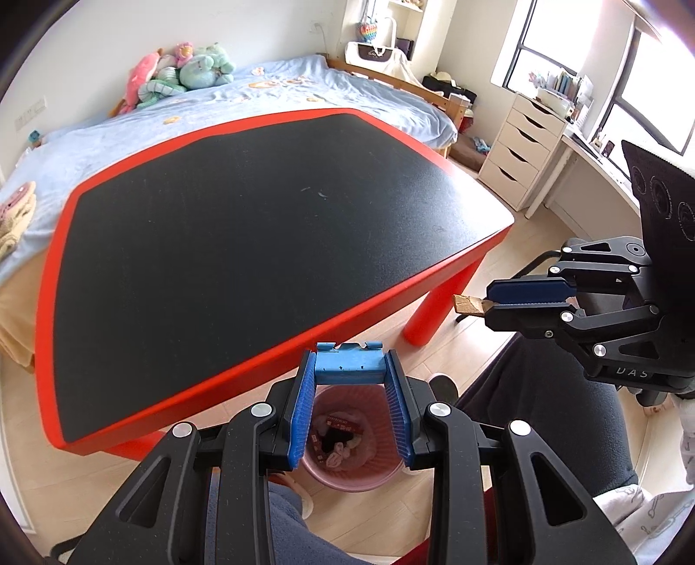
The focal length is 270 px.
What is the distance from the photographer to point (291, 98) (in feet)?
2.575

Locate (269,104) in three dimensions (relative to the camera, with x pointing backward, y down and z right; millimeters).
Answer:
(-720, -657, -281)

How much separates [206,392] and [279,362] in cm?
6.7

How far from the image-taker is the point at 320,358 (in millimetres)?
119

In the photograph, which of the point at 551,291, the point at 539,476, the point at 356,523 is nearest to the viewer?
the point at 539,476

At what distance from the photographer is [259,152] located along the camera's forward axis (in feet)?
1.241

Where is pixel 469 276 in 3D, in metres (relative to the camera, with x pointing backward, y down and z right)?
(-0.517, -0.038, 0.247)

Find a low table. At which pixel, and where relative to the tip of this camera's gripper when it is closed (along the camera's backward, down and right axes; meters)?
(243, 247), offset (-0.130, -0.083, -0.111)

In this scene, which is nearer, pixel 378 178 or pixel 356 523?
pixel 378 178

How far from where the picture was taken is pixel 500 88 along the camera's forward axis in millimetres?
1389

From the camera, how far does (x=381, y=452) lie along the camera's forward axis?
517 mm

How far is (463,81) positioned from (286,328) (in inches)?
96.76

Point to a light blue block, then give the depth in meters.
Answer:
[349, 364], 0.116 meters

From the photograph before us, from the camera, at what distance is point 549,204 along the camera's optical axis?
153.4 cm

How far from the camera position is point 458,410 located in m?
0.076

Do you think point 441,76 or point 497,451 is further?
point 441,76

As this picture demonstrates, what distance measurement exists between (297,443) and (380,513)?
0.632m

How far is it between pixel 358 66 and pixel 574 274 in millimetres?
1589

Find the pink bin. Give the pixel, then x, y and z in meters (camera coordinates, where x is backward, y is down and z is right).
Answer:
[352, 452], at (-0.547, 0.367, 0.003)

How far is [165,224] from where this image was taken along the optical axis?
10.38 inches
